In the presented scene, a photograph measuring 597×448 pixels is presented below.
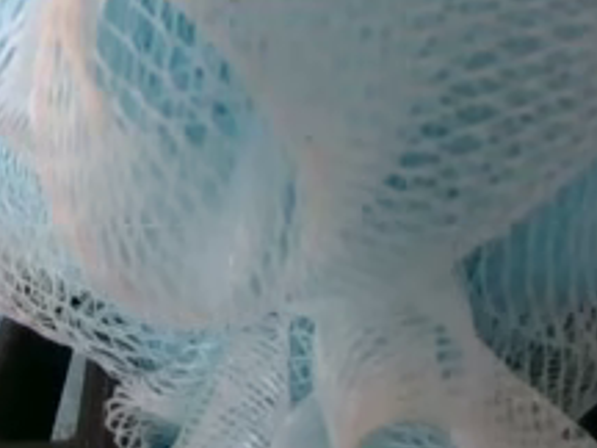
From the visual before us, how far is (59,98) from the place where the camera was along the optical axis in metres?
0.069

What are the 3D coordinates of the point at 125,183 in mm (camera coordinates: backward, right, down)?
(-71, -14, -3)

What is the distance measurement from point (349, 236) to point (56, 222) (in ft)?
0.083

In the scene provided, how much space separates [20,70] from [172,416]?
34 mm

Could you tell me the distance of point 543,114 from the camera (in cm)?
6.8

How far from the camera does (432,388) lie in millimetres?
70

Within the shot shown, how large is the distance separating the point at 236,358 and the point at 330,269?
0.014 m

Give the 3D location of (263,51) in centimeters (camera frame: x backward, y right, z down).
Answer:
(-6.5, -0.3, -1.3)

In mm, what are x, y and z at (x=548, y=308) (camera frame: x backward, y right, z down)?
(-81, 22, 7)

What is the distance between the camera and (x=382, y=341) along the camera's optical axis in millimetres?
72

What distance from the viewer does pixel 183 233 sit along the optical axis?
0.238 ft

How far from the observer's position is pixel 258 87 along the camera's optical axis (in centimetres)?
6.6

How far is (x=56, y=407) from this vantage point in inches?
3.37

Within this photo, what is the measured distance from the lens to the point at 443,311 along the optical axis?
7.3 cm

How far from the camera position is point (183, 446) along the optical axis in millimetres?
81
